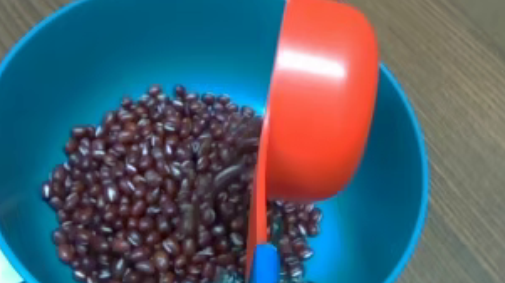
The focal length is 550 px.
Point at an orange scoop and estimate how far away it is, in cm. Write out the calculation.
Location: (322, 89)
Edges: (263, 131), (363, 149)
Size in pixels = √((363 - 263)² + (149 - 131)²) = 102 px
Real size ≈ 2.8 cm
Distance from the camera = focal length · real size / size in pixels = 550 · 2.8 / 102 = 15.1 cm
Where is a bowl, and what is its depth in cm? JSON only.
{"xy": [177, 30], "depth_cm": 26.5}
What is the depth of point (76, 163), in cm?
23.9
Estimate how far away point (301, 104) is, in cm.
13.8
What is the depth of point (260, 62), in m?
0.278
